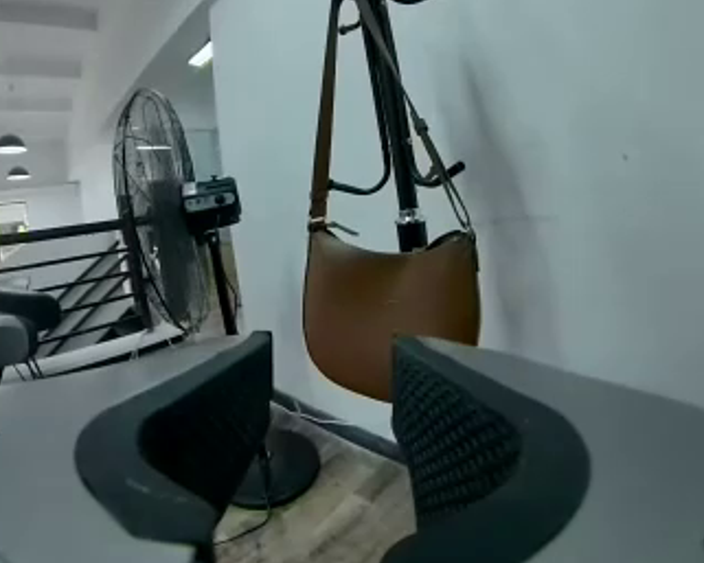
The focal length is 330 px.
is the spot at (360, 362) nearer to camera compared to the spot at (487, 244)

Yes

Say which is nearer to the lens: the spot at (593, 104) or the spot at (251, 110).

Looks like the spot at (593, 104).

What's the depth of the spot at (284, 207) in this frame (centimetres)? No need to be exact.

The spot at (284, 207) sits about 129 cm away.

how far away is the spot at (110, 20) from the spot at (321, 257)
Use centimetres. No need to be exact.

Just about 411 cm.

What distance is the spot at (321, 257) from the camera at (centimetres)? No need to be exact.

50 cm, roughly.

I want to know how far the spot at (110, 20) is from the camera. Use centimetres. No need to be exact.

I'd estimate 228 cm.

